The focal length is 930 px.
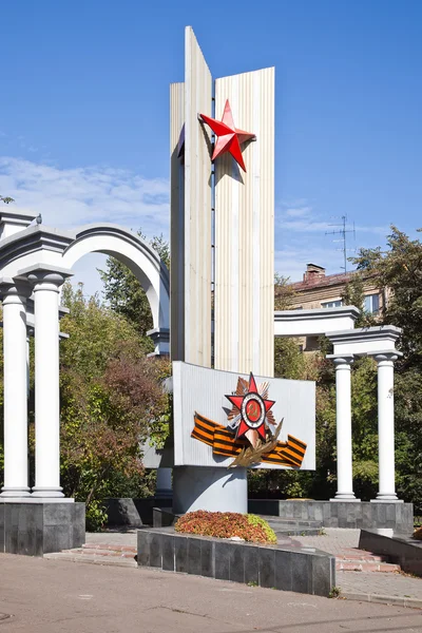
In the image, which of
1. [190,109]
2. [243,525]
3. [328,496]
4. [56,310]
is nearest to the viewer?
[243,525]

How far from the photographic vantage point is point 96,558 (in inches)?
676

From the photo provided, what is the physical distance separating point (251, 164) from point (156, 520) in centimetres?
980

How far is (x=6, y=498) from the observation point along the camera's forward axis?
63.8 feet

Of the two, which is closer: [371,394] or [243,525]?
[243,525]

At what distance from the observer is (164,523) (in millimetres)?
22781

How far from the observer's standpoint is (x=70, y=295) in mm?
45969

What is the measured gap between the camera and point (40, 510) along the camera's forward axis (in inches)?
717

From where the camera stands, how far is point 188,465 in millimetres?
22391

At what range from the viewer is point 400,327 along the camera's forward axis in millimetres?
33281

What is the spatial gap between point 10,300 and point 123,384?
337cm

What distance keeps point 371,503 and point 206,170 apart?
11.7 meters

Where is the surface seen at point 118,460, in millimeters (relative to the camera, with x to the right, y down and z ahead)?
(-2136, 3331, 21406)

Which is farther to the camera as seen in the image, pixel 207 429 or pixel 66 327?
pixel 66 327

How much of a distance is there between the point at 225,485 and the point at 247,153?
29.4 ft

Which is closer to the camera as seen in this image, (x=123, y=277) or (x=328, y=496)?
(x=328, y=496)

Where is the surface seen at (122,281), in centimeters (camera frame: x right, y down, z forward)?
(-479, -192, 5028)

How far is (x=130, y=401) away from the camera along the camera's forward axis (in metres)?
21.8

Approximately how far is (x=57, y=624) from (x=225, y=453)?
12.3 metres

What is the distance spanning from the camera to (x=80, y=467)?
73.0ft

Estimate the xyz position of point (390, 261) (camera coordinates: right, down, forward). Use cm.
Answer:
(621, -191, 3192)

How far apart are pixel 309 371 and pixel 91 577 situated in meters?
33.0

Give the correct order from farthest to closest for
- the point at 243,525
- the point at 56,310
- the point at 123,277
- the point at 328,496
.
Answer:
the point at 123,277
the point at 328,496
the point at 56,310
the point at 243,525
